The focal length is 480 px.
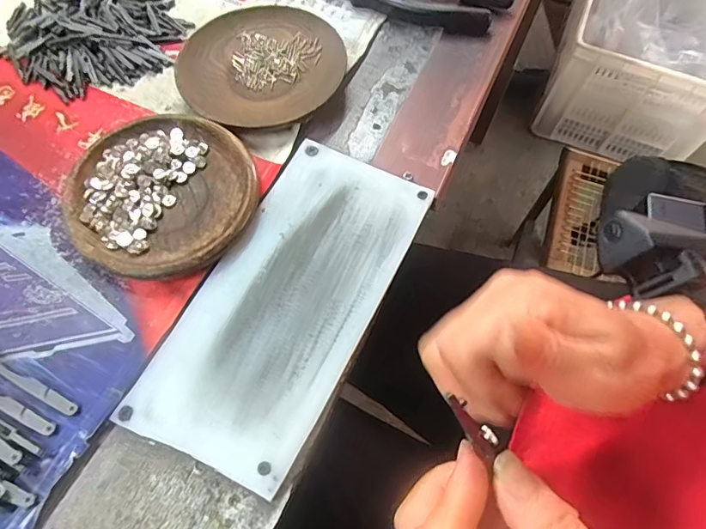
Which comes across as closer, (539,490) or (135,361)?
(539,490)

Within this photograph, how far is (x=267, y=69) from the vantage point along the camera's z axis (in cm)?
35.1

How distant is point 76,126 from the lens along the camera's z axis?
0.333 meters

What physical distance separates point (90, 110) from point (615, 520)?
42.4 centimetres

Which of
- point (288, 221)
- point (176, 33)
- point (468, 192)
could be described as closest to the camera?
point (288, 221)

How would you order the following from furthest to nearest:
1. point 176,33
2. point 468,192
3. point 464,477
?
point 468,192, point 176,33, point 464,477

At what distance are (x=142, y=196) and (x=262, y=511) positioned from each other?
19.1 cm

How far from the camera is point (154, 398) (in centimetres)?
24.8

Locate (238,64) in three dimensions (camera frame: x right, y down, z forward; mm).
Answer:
(-84, -146, 353)

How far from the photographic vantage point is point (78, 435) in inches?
9.54

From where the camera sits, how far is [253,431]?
9.46 inches

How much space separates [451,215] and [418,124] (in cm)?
71.8

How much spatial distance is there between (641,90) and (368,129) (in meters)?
0.892

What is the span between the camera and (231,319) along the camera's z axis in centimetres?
26.7

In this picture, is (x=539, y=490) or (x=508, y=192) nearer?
(x=539, y=490)

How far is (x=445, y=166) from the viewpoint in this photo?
320 mm

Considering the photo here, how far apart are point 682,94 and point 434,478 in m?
1.061

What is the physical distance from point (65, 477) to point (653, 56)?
3.842 feet

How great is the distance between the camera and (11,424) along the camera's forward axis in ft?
0.794

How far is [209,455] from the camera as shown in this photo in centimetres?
23.6

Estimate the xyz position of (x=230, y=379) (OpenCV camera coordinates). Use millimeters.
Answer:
(-64, 60, 251)

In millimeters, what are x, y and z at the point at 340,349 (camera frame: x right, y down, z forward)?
(-7, 47, 263)

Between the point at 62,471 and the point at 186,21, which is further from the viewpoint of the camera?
the point at 186,21
